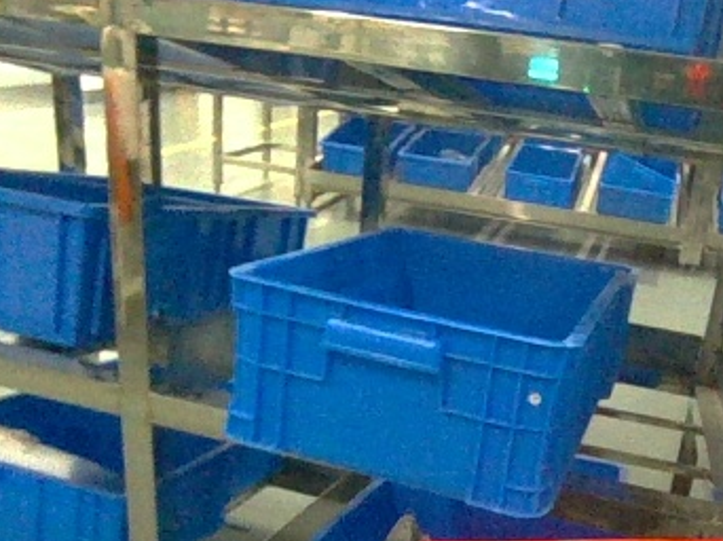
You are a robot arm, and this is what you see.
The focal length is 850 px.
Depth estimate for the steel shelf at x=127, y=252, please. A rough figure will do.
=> 0.91m
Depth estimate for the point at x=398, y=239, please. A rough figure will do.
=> 1.15m
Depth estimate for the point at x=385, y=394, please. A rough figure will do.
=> 0.75m
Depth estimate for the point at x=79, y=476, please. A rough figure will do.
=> 1.29m
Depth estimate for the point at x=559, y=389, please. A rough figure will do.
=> 0.69m
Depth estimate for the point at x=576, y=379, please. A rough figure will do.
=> 0.75m
